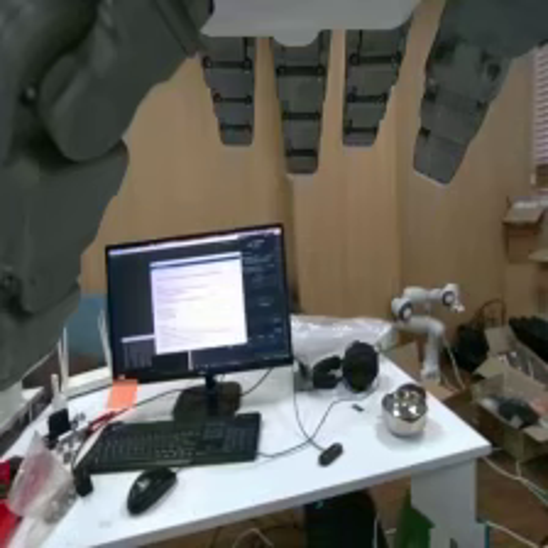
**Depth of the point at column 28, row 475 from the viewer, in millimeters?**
645 mm

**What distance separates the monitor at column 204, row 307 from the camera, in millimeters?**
1016 mm

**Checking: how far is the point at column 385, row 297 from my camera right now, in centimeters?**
267.6 cm

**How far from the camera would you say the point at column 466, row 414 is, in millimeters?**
2098 mm

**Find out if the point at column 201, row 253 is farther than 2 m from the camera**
no

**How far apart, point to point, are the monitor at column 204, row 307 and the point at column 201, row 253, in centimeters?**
12.3 cm

